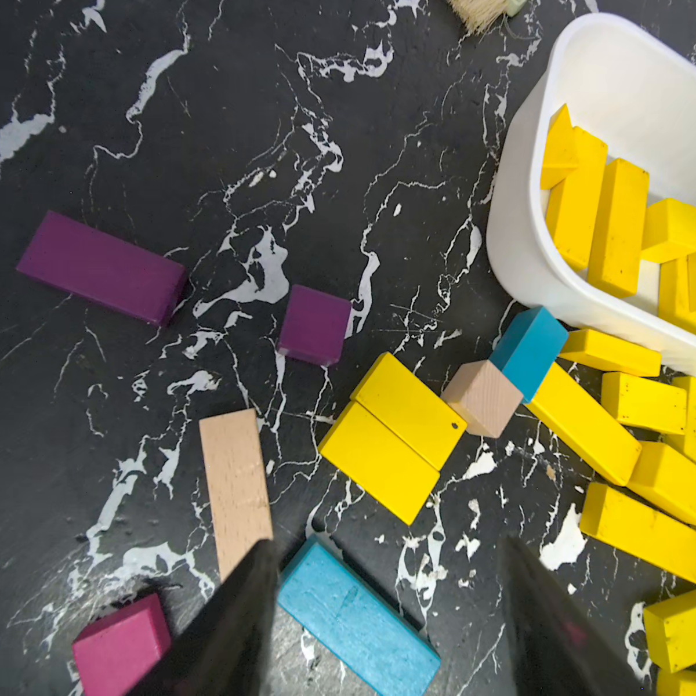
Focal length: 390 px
If this photo were printed on clear film and viewed from the back, would the blue bar @ (359, 616) be on the right or left of the wooden bar @ (234, 489)? Answer: left
Measuring in pixels up from the bottom edge of the photo, is the blue bar @ (359, 616) at a greater height than the wooden bar @ (234, 489)? Answer: no
If a sideways scanning beam hits the blue bar @ (359, 616) after the wooden bar @ (234, 489), is it travelling toward the right or left? Answer: right
Suppose the wrist-camera picture is spun 180 degrees. Of the blue bar @ (359, 616) or the wooden bar @ (234, 489), which ends up closer to the image's bottom? Answer: the wooden bar
